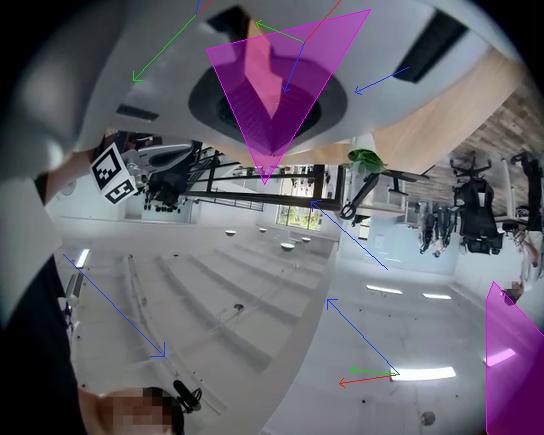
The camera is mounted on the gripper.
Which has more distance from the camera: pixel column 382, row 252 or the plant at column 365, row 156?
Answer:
Pixel column 382, row 252.
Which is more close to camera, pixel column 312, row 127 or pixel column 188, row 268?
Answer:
Pixel column 312, row 127.
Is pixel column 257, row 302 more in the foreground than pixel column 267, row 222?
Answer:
Yes.
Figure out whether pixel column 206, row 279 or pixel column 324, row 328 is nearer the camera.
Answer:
Pixel column 324, row 328.
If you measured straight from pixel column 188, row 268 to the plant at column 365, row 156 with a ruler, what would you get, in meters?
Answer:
6.30 m.
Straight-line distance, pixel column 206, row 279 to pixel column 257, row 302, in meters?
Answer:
2.21 m.
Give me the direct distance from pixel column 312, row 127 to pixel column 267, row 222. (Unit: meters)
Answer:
7.13 m.
